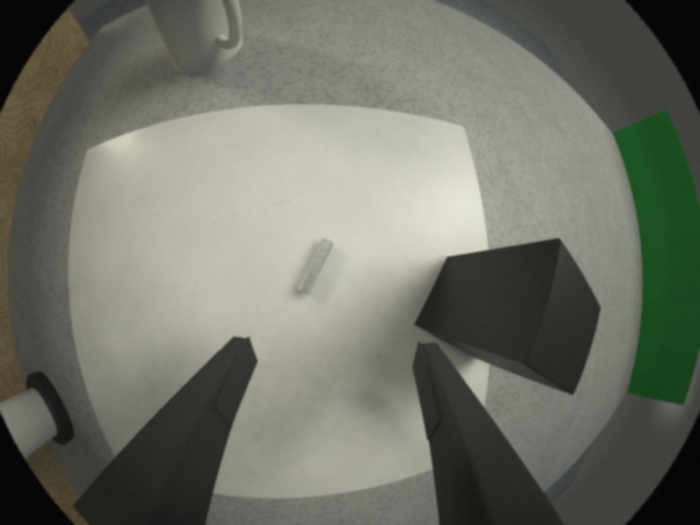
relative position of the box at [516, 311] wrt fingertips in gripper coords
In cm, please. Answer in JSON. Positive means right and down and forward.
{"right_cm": 7.8, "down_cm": -2.4, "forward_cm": -0.4}
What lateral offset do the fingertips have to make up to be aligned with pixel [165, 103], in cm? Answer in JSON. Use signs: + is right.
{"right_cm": -15.5}
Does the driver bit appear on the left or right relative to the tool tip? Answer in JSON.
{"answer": "left"}
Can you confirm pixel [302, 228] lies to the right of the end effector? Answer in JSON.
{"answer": false}
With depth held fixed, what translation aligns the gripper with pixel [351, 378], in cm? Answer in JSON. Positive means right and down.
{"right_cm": 0.8, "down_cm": 5.5}
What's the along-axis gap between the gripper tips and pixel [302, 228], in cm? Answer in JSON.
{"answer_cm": 7.0}
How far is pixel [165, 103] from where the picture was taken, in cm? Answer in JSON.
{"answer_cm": 12.7}
